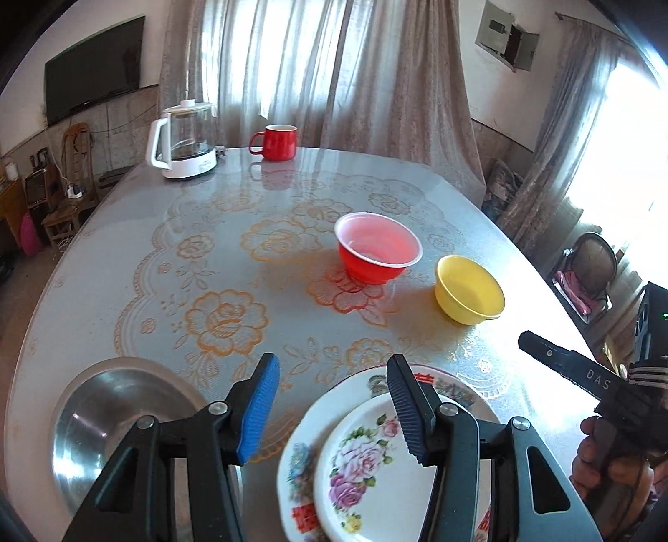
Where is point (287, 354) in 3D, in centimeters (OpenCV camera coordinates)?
(-4.3, 6.3, 24.3)

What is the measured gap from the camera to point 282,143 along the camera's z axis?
1.788 feet

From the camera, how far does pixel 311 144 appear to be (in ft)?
5.288

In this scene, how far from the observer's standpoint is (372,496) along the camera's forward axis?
5.80 inches

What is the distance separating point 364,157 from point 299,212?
42.9cm

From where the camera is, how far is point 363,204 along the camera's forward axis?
1.577ft

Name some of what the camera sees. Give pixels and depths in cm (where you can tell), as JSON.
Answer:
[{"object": "small floral plate", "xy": [367, 467], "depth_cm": 16.3}, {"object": "yellow bowl", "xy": [469, 290], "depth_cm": 34.5}, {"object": "glass kettle", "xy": [183, 142]}, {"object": "chair", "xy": [593, 267]}, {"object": "steel dish", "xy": [104, 417]}, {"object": "red mug", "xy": [277, 142], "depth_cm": 54.1}]

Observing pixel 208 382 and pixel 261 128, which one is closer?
pixel 208 382

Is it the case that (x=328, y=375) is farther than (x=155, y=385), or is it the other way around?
(x=328, y=375)

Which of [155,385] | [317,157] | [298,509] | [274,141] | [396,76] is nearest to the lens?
[298,509]

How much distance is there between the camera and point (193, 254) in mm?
314

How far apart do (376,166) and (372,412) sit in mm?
662

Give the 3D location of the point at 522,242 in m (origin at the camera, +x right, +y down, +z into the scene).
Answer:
(1.820, -0.463, 1.912)

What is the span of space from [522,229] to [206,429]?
8.685 ft

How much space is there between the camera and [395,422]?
19.1cm

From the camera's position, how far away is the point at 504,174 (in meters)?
1.943

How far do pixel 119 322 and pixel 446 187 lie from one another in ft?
2.724

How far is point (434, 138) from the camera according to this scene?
145.1cm
